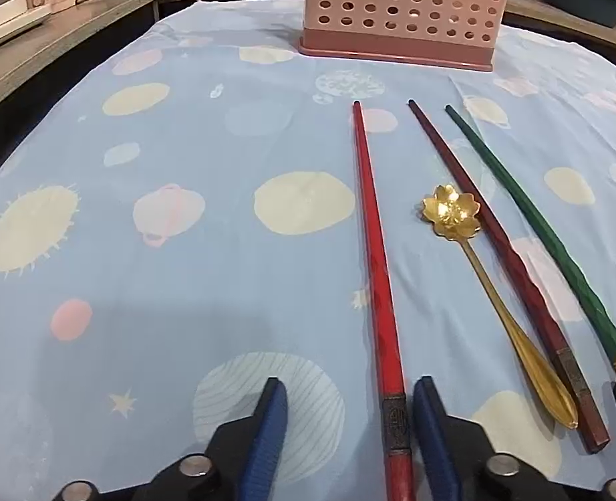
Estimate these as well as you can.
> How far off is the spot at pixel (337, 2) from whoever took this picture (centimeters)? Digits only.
30.3
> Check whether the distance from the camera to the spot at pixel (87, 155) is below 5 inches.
nope
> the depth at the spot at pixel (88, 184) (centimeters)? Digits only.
20.5
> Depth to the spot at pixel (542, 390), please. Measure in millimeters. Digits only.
118
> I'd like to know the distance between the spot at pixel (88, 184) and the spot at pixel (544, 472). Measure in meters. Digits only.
0.248
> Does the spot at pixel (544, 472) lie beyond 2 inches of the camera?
yep
